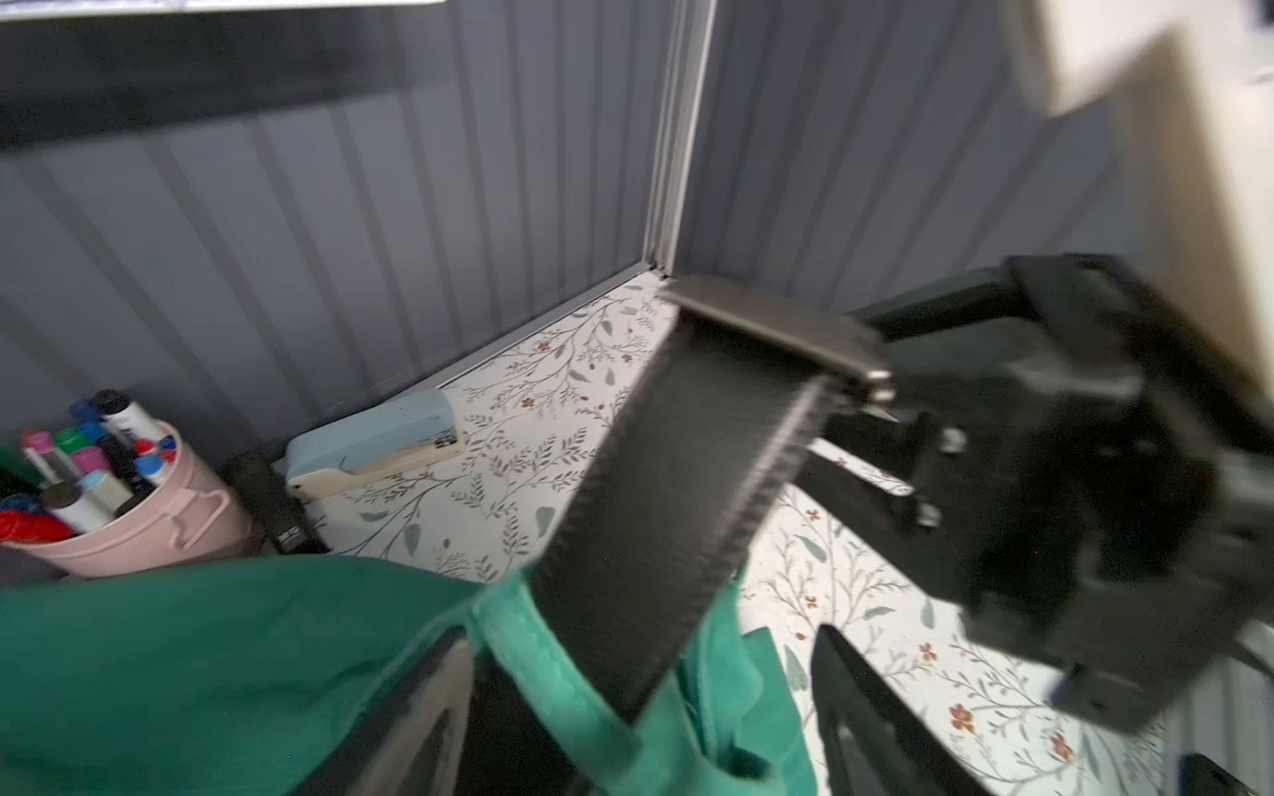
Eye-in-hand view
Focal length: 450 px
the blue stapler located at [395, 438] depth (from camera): 16 inches
